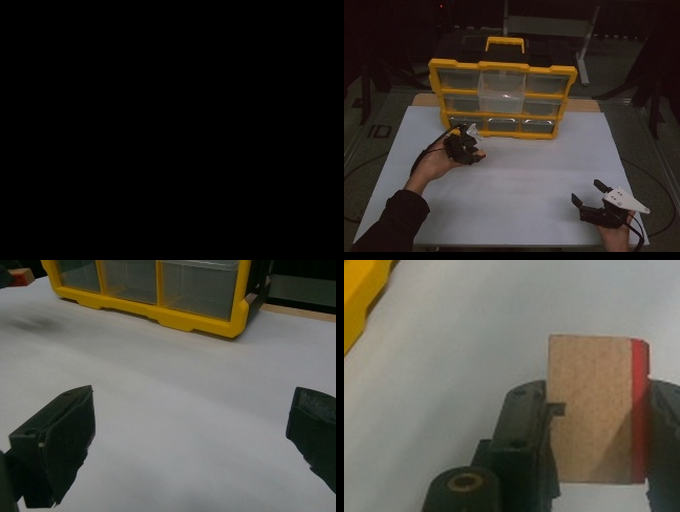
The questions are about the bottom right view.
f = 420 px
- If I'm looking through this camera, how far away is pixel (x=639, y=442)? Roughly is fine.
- approximately 3 inches
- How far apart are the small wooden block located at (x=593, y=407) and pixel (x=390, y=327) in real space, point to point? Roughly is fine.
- approximately 6 inches
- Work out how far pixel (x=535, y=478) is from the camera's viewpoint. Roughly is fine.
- approximately 3 inches
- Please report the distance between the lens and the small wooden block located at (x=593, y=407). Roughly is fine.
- approximately 3 inches
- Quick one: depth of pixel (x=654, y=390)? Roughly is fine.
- approximately 3 inches
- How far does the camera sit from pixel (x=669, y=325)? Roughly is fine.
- approximately 8 inches
